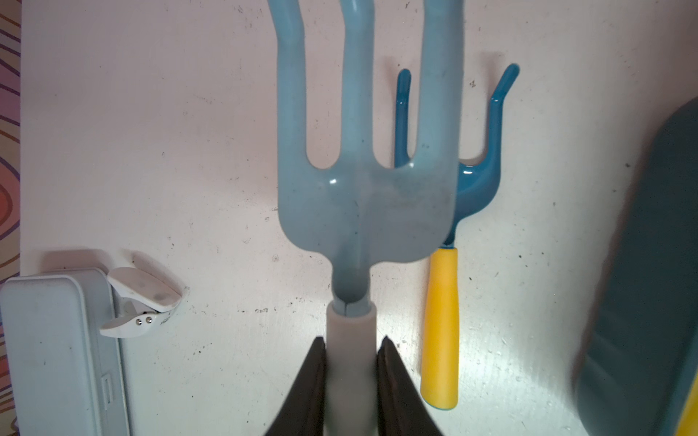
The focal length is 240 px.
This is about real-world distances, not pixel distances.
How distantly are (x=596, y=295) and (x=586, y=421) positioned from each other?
0.07 meters

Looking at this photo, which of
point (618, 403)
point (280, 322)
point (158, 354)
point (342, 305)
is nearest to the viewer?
point (342, 305)

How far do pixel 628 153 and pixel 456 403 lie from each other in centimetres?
19.2

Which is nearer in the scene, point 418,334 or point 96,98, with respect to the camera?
point 418,334

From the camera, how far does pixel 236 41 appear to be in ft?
0.64

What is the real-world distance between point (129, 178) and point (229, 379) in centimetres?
19.0

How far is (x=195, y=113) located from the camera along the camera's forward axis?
0.672 feet

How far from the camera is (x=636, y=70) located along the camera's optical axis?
0.15 meters

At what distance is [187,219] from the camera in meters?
0.21

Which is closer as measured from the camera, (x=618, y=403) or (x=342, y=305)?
(x=342, y=305)

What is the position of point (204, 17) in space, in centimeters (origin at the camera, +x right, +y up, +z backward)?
(-11.9, 15.2, -20.0)

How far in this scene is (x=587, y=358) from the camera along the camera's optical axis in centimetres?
15.7

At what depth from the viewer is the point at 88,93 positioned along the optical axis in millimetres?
222

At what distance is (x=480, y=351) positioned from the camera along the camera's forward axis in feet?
0.59

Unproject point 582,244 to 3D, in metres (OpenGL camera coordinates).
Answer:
(0.158, -0.019, -0.165)

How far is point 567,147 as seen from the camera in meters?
0.16

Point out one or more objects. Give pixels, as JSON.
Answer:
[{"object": "hand rake", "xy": [362, 204]}]
